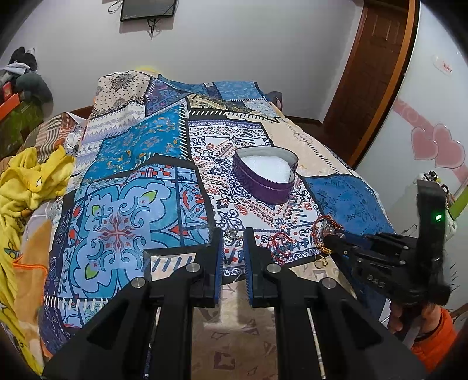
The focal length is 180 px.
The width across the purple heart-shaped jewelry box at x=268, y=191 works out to nine centimetres.
